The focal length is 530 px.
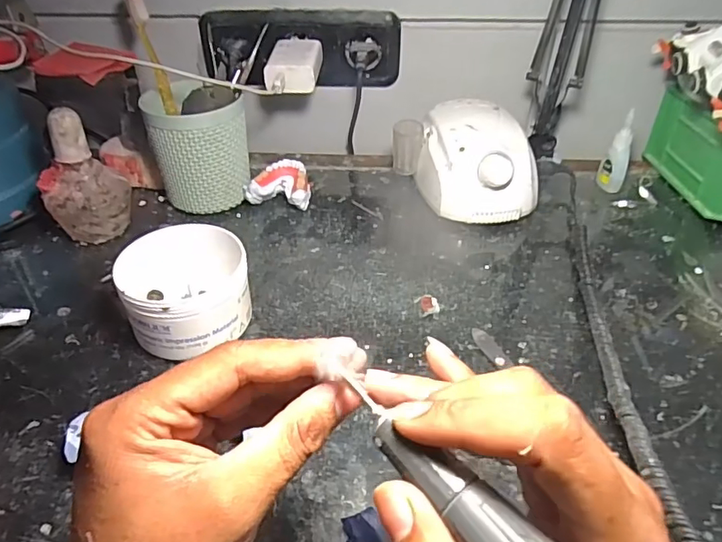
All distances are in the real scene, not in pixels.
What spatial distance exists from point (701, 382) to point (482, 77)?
39.4 centimetres

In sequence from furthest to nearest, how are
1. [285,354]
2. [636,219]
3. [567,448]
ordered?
[636,219] → [285,354] → [567,448]

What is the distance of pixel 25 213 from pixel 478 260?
1.456ft

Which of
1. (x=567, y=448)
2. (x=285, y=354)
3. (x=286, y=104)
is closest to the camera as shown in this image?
(x=567, y=448)

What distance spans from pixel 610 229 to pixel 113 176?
1.577ft

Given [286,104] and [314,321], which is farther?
[286,104]

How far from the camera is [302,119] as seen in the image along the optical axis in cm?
64.5

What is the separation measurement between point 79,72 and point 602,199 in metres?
0.529

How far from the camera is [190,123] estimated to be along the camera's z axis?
18.32 inches

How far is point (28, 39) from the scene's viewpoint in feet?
1.650

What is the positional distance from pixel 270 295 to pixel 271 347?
0.245m

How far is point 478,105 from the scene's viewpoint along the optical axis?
562mm

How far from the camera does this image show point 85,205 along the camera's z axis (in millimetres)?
458

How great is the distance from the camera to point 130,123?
1.813 feet

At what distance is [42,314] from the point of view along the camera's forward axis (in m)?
0.416

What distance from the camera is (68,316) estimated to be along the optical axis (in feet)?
1.369

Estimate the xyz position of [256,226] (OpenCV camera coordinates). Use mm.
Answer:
(-105, -45, 522)

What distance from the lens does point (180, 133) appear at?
0.468 meters

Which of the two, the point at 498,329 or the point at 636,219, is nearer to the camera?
the point at 498,329

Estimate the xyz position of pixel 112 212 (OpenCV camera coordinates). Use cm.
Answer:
(-23.2, -5.4, 48.2)

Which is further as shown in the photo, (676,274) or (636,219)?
(636,219)

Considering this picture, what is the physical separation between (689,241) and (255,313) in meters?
0.410

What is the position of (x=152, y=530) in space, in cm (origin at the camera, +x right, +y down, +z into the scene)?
(-6.8, 8.5, 16.9)
